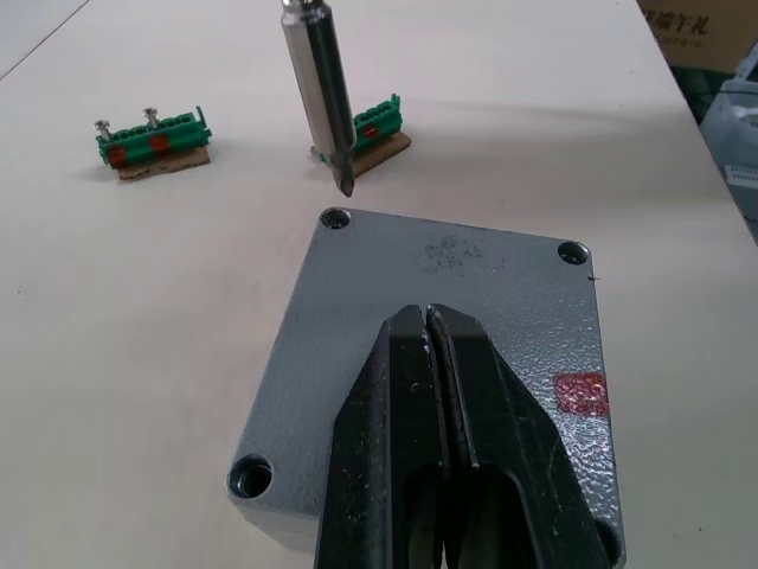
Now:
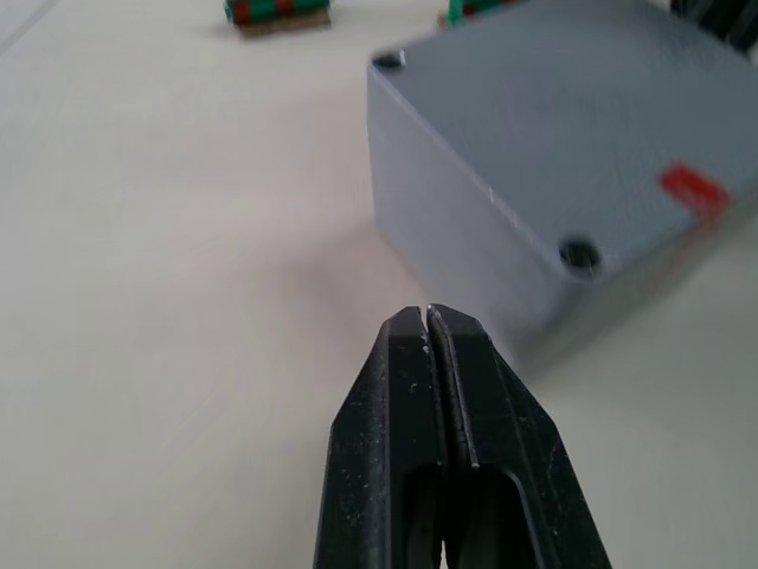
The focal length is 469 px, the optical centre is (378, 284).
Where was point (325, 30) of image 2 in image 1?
[204, 168]
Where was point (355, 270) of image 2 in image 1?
[223, 439]
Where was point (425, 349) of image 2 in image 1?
on the gripper
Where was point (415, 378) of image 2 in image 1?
on the gripper
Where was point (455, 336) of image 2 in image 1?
on the gripper
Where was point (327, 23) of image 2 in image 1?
[207, 162]
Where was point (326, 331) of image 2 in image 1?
[190, 513]
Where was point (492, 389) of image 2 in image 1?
on the gripper
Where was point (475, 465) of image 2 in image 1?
on the gripper
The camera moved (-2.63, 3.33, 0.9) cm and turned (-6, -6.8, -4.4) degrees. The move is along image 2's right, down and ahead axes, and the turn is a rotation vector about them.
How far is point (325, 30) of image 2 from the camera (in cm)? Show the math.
Same point in image 1: (204, 168)
Lens distortion: small
Without the rotation = (204, 168) rotated by (6, 6.8, 4.4) degrees = (271, 108)
Shift in y = 108 - 30 = 78 px
Pixels from centre = 108 - 284 = -176 px
Depth = (focal length × move down - pixels from centre × move ahead) / shift = (469 × 3.33 - (-176) × 0.9) / 78 = (1561.77 - (-158.4)) / 78 = 1720.17 / 78 = 22.1 cm
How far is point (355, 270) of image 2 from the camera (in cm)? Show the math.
Same point in image 1: (223, 439)
Lens distortion: small
Without the rotation = (223, 439) rotated by (6, 6.8, 4.4) degrees = (277, 373)
Shift in y = 373 - 270 = 103 px
Pixels from centre = 373 - 284 = 89 px
Depth = (focal length × move down - pixels from centre × move ahead) / shift = (469 × 3.33 - 89 × 0.9) / 103 = (1561.77 - 80.1) / 103 = 1481.67 / 103 = 14.4 cm
